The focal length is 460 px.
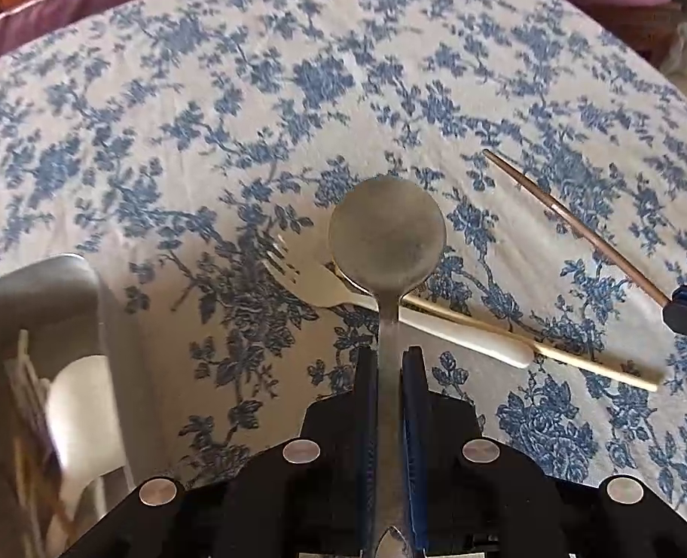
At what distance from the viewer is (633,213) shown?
0.920ft

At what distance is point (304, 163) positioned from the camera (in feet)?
0.997

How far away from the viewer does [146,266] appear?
26.4cm

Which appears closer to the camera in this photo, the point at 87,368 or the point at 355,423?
the point at 355,423

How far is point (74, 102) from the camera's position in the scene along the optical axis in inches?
13.96

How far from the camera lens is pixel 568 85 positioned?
35.6cm

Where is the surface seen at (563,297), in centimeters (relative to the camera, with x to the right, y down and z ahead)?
(12.7, 1.2, 24.9)

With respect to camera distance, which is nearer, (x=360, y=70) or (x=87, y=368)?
(x=87, y=368)

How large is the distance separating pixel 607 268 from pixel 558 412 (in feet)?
0.337

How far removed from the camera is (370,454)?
3.44 inches

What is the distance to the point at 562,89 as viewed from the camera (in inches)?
13.93

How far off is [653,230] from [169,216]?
12.98 inches

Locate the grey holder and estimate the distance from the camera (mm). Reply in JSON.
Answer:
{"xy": [7, 333], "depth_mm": 225}

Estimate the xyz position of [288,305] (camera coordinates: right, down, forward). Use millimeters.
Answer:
(-30, 14, 251)

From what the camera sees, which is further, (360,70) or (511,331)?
(360,70)

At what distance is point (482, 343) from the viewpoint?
0.752 feet

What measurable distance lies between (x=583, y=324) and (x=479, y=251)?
0.076 meters

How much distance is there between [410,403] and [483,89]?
32.5 centimetres

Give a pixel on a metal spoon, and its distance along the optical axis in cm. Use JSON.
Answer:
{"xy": [388, 235], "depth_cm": 16.3}
